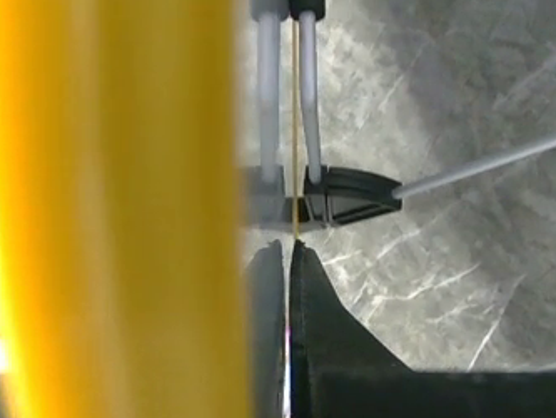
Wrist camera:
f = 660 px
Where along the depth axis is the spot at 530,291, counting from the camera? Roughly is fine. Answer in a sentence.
The estimated depth of the spot at 530,291 from the camera is 27 centimeters.
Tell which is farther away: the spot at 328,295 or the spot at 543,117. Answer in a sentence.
Seen from the camera, of the spot at 328,295 and the spot at 543,117 the further one is the spot at 543,117.
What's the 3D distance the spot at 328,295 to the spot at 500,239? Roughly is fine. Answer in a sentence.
A string stretched from the spot at 328,295 to the spot at 500,239 would measure 20 centimeters.
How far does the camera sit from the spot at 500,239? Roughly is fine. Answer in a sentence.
The image puts the spot at 500,239 at a depth of 29 centimeters.
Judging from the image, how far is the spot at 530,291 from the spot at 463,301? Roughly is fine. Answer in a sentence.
The actual distance between the spot at 530,291 and the spot at 463,301 is close to 4 centimeters.
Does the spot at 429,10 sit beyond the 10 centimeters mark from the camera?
yes
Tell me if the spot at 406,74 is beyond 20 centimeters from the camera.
yes
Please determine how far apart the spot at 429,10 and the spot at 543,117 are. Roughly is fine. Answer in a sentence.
Measured point to point, the spot at 429,10 and the spot at 543,117 are 8 centimeters apart.
